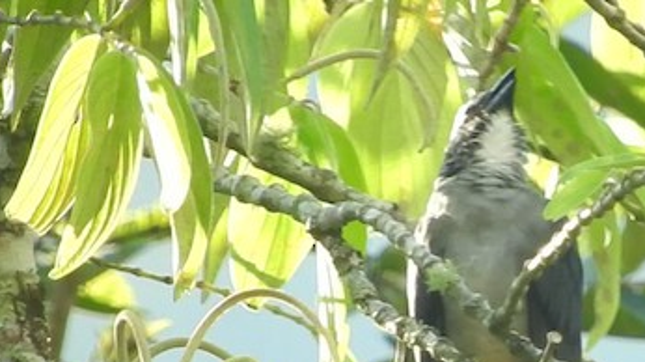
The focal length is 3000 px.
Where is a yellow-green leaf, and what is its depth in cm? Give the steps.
Pixel: (103, 159)
Edge pixels: (75, 269), (125, 55)
Span in pixels = √((125 − 75)² + (269 − 55)²) = 220 px
True span ≈ 8.7 cm
Distance = focal length × true span ÷ span in pixels = 3000 × 8.7 ÷ 220 = 118.6 cm
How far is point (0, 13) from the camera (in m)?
1.21
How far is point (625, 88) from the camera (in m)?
1.64
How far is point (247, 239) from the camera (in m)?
1.50
